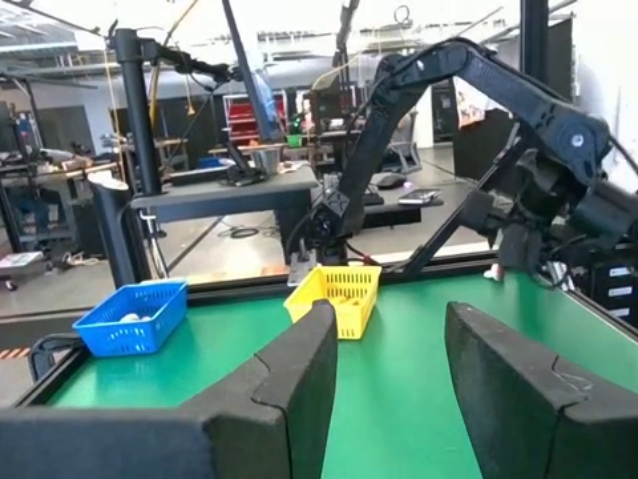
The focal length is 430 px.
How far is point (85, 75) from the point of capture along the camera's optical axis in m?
4.847

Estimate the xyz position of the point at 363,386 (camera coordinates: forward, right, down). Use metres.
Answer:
(0.490, 0.052, 0.169)

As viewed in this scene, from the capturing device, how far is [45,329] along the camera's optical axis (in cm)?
276.0

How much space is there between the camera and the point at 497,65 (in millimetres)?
518

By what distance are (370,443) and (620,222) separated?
1.231 ft

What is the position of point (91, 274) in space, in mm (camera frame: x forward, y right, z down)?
(3657, -1852, 290)

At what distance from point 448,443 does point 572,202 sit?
12.75 inches

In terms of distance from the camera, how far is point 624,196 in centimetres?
47.3

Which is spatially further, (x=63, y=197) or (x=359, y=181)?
(x=63, y=197)

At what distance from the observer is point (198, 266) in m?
3.406

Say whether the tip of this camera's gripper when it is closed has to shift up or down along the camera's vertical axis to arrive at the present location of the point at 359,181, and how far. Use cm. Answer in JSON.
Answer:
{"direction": "up", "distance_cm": 11.2}

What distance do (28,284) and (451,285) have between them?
12.676ft

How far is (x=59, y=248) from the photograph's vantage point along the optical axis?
3904 millimetres

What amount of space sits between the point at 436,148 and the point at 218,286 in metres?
4.524

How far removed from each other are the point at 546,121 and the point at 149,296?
25.69 inches

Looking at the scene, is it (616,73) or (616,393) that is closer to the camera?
(616,393)

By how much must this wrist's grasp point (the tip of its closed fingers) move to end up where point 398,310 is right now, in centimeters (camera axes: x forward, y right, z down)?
(55.4, 10.5, 9.1)

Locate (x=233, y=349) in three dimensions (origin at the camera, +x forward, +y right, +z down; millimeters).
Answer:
(609, -118, 153)

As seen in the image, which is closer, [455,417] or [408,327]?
[455,417]

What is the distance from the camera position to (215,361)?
1.914 feet

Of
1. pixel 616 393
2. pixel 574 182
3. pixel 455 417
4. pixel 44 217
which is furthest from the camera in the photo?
pixel 44 217

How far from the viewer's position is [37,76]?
4691mm

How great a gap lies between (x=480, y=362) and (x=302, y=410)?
0.119ft

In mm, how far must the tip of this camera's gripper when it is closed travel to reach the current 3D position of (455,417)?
369

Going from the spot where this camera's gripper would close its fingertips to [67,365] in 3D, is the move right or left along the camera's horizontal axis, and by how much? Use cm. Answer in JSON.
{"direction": "left", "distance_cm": 35.3}

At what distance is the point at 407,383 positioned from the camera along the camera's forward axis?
0.484 meters

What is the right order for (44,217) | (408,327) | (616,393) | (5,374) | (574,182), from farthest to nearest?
(44,217) > (5,374) > (408,327) > (574,182) > (616,393)
